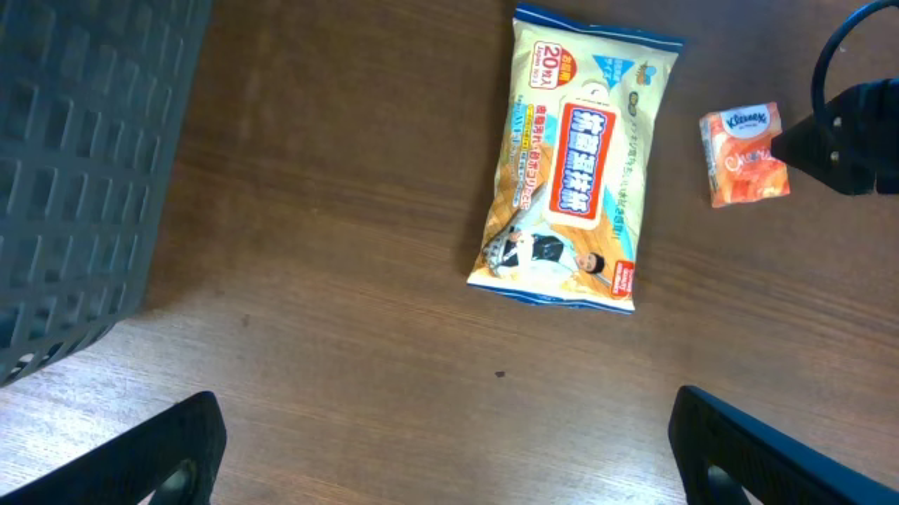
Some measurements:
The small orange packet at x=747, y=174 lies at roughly 358mm from the camera.
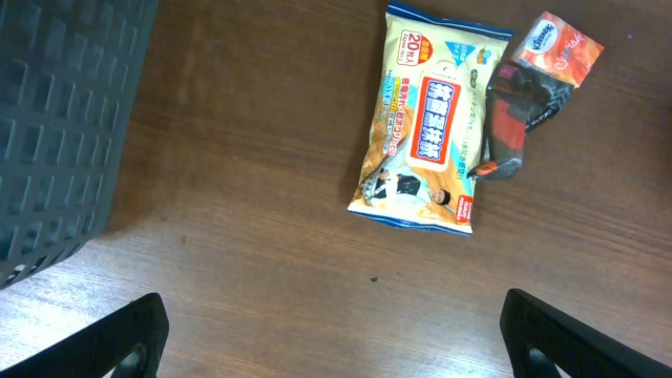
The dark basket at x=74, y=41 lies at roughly 245mm from the camera.
